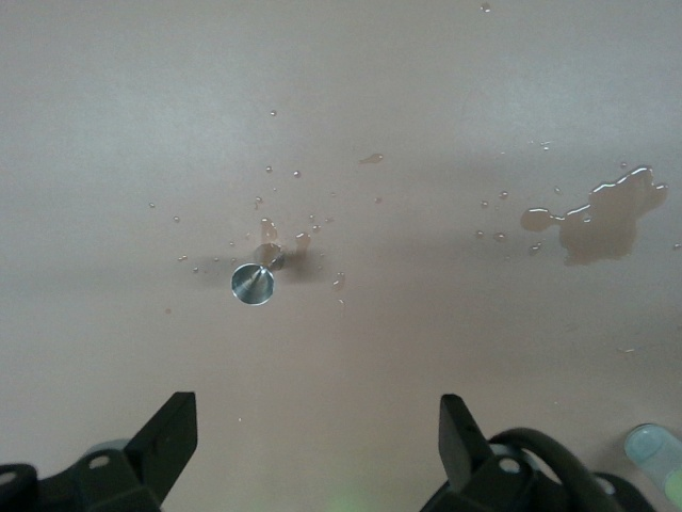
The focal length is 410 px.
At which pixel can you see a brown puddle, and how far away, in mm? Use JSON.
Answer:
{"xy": [607, 220], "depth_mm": 561}

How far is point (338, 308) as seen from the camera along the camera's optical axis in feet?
1.923

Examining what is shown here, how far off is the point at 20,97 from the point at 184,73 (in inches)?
8.07

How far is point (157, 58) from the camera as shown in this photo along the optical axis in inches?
19.47

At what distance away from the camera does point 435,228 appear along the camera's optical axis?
1.832 feet

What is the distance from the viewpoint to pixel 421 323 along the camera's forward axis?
596 millimetres

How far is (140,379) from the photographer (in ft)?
2.006

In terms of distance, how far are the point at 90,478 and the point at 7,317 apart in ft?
2.091

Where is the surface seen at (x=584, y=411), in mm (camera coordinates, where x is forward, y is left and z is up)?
(641, -376, -236)

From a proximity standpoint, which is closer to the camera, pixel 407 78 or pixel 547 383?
pixel 407 78

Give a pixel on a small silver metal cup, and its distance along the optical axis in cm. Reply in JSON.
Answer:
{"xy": [255, 284], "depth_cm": 46.0}

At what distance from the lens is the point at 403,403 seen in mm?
629

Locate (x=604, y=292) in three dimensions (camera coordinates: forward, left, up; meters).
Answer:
(0.589, -0.375, -0.047)

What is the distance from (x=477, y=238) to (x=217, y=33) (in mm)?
418

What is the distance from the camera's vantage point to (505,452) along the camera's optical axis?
16.5 cm

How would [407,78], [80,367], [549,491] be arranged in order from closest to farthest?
1. [549,491]
2. [407,78]
3. [80,367]

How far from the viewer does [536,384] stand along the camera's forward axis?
0.626 metres

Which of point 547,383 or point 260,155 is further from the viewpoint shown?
point 547,383

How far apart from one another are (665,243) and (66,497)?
704mm
